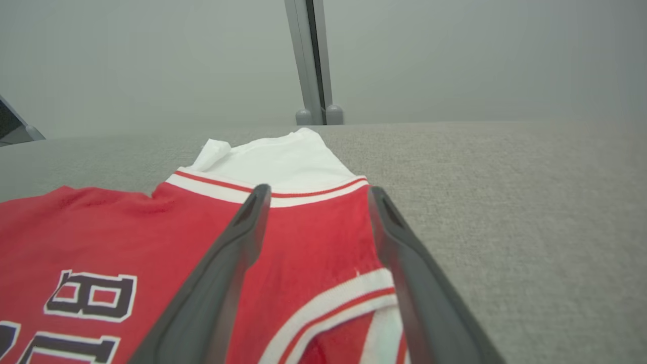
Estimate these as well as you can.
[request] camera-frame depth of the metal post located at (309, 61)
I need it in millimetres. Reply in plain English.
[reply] Somewhere near 487 millimetres.
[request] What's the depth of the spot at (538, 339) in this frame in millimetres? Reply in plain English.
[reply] Estimated at 100 millimetres.
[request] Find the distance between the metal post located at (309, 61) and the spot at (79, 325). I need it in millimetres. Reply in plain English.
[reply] approx 492 millimetres
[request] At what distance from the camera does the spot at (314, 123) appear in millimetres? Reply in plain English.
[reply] Approximately 573 millimetres.
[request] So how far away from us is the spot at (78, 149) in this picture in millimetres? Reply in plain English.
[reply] Estimated at 311 millimetres.
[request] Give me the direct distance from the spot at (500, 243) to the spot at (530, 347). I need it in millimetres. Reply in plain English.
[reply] 52 millimetres or so.
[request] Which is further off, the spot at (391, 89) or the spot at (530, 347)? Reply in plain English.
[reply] I'd go with the spot at (391, 89).
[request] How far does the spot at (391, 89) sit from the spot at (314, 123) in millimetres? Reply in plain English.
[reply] That's roughly 184 millimetres.
